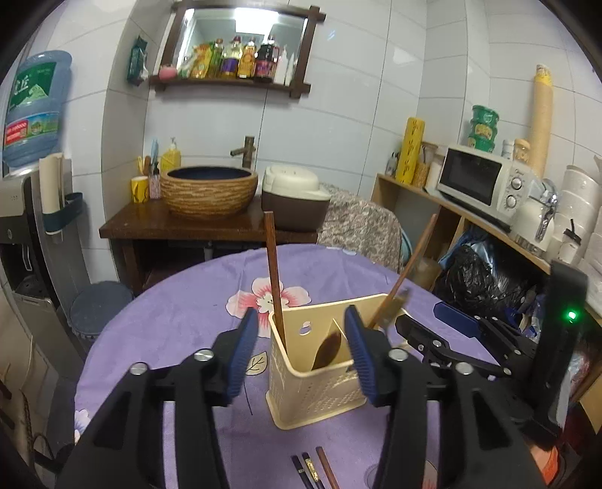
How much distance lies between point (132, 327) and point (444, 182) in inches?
47.62

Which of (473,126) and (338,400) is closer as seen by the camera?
(338,400)

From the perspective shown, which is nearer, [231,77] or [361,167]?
[231,77]

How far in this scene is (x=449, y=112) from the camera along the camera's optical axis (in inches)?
34.24

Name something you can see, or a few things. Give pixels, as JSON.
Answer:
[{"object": "loose chopsticks", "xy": [312, 470]}]

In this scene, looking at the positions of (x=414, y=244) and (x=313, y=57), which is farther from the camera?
(x=414, y=244)

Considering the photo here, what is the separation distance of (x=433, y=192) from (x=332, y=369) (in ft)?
3.37

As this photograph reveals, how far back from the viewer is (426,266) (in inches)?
41.49

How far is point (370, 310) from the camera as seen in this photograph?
24.9 cm

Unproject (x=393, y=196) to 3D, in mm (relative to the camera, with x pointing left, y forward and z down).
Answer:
(-573, 1332, -347)

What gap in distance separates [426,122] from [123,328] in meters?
1.55

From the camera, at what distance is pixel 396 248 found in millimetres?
931

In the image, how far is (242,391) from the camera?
0.26 metres

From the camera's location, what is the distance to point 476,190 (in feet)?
2.37

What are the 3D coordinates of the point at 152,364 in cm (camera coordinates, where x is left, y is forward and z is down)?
(21.6, 25.4, 16.1)

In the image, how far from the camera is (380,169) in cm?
124.8

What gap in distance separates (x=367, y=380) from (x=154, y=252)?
105.5cm

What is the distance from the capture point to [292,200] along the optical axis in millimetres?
688
